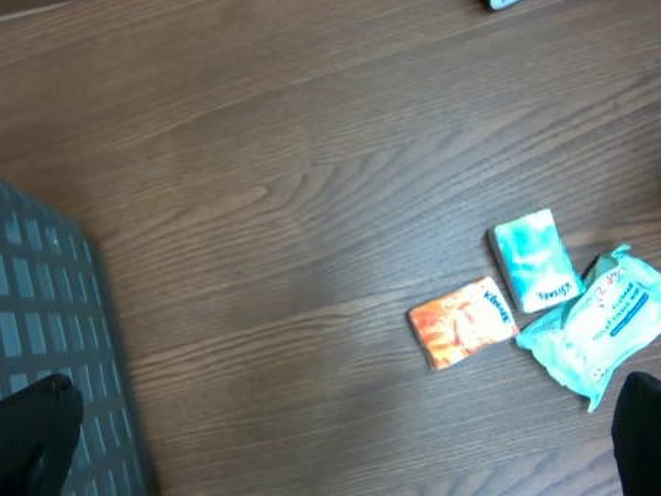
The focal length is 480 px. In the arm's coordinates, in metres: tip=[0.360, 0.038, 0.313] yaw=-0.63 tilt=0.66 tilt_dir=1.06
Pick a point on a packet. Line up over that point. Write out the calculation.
Packet: pixel (598, 328)
Going straight down, the gripper lands at: (362, 345)
Error right in the picture: about 0.184 m
Error up in the picture: about 0.016 m
Picture right, in the arm's axes = (cos(yaw), sin(yaw)) = (cos(-0.63), sin(-0.63)) = (0.808, -0.589)
Picture up, in the arm's axes = (-sin(yaw), cos(yaw)) = (0.589, 0.808)
Move = error right * picture right + error up * picture up = 0.184 * (0.808, -0.589) + 0.016 * (0.589, 0.808) = (0.158, -0.095) m
Goal = tip + move = (0.360, 0.038) + (0.158, -0.095) = (0.518, -0.057) m
Distance to move = sqrt(0.158^2 + (-0.095)^2) = 0.184 m
Lined up before moving (within 0.02 m)? 0.184 >= 0.02, so no
